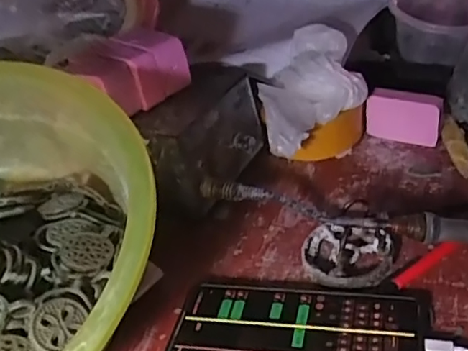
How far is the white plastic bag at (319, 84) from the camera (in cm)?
48.6
